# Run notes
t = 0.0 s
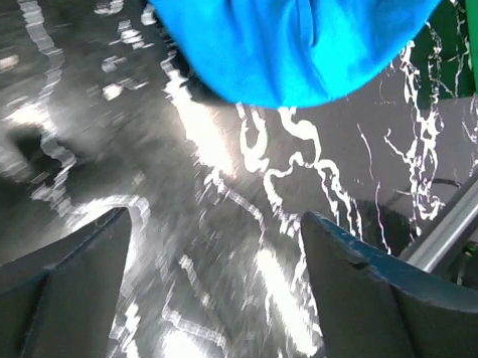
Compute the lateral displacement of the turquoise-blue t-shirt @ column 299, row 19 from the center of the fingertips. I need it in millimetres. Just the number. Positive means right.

40

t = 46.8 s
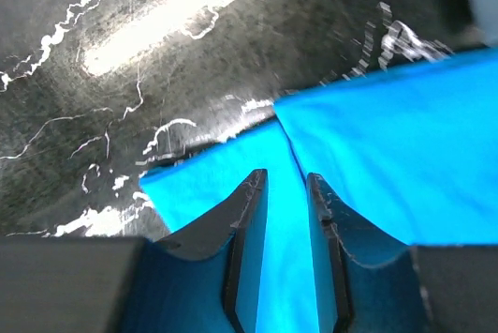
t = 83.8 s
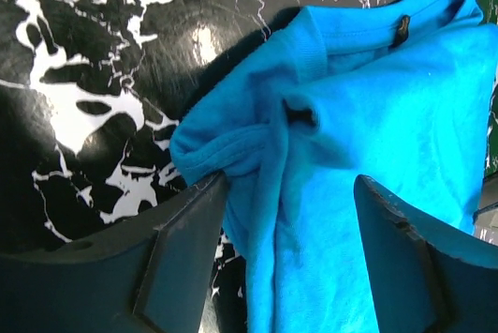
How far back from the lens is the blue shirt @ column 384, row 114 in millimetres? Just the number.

169

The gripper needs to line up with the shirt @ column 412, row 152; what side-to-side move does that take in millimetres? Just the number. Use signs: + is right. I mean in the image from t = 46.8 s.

72

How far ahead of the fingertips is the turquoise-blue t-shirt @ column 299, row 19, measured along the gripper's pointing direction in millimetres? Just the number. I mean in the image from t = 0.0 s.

101

